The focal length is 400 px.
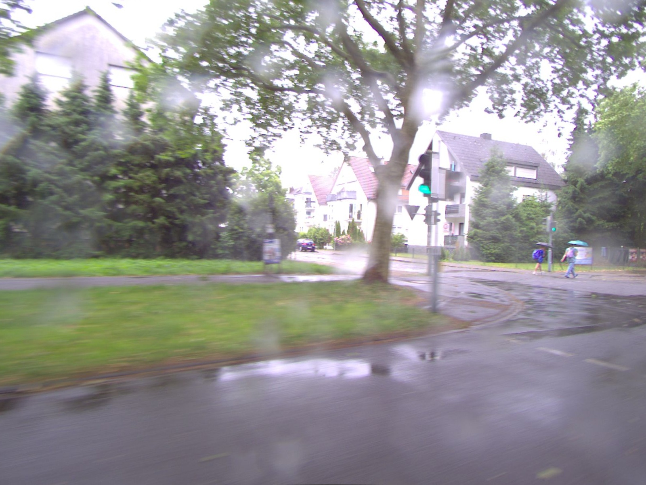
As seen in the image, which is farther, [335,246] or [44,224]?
[335,246]

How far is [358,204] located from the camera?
5486 centimetres

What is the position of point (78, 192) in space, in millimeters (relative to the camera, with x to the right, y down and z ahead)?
(-12109, -2349, 20073)

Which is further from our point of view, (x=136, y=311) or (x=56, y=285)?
(x=56, y=285)

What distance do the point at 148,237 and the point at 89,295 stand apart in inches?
582

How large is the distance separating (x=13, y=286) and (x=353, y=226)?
42.3m

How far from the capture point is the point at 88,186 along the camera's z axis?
67.0 ft

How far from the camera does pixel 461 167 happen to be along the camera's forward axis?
36415 mm

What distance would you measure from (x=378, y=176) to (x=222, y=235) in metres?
13.8

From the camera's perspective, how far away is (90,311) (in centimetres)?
636

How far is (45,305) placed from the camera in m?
6.54

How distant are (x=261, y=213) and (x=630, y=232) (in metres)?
38.8

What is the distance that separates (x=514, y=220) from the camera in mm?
32050

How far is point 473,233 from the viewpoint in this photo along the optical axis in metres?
32.4

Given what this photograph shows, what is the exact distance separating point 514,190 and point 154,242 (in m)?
32.4

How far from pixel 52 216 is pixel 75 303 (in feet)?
52.3

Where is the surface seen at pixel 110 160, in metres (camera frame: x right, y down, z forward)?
(-11.26, -4.16, 21.42)

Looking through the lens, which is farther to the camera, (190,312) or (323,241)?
(323,241)

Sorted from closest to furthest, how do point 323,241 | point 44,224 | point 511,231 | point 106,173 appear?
point 44,224
point 106,173
point 511,231
point 323,241

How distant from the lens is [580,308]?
8.89 m

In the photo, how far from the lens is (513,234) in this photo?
3230 cm

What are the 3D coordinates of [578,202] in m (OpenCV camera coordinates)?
(22.64, -3.37, 34.62)

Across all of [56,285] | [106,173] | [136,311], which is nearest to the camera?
[136,311]
